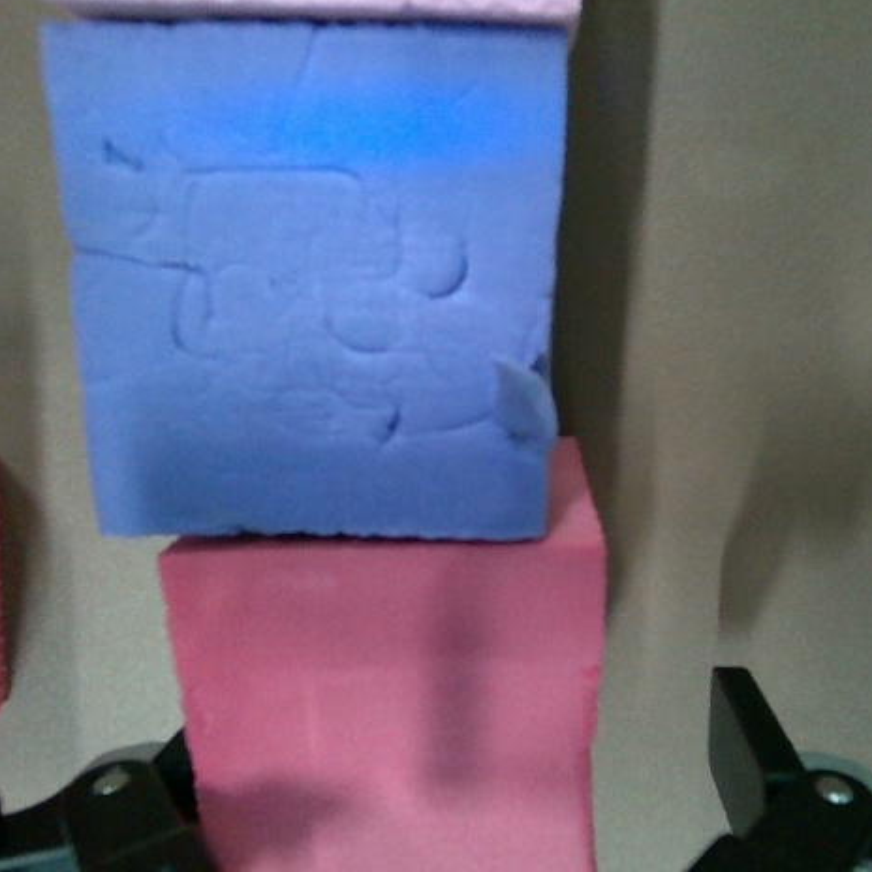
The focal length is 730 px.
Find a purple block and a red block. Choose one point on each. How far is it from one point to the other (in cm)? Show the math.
Purple block: at (314, 290), depth ≈ 8.7 cm
Red block: at (389, 685), depth ≈ 9.9 cm
Offset across the image ≈ 5.2 cm
Depth offset = 9.9 - 8.7 = 1.2 cm
Total distance = √(offset across the image² + depth offset²) = √(5.2² + 1.2²) = 5.3 cm
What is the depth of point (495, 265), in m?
0.09
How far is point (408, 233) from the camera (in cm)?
8.7
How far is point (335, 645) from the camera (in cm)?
9.7
